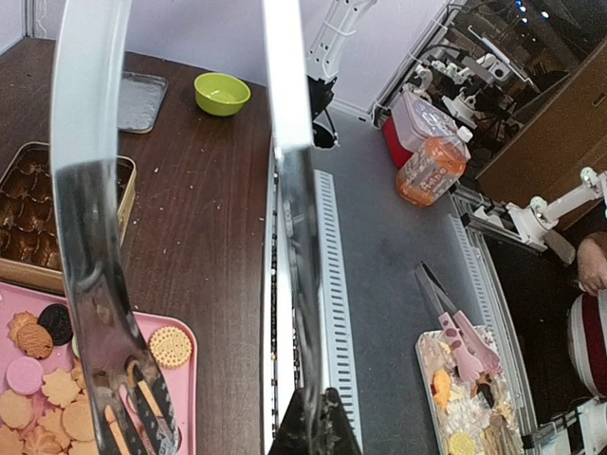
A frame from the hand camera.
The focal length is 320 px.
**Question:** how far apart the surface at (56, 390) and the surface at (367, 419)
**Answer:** Around 36.8 cm.

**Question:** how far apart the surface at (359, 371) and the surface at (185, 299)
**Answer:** Around 24.7 cm.

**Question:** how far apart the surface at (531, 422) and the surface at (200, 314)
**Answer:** Around 66.7 cm.

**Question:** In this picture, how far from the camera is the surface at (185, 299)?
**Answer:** Around 36.4 cm.

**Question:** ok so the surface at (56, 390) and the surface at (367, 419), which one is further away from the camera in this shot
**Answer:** The surface at (367, 419).

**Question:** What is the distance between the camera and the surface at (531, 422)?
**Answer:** Around 47.8 cm.

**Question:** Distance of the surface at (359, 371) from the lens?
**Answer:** Around 40.4 cm.

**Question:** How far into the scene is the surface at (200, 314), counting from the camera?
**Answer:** Around 36.2 cm.

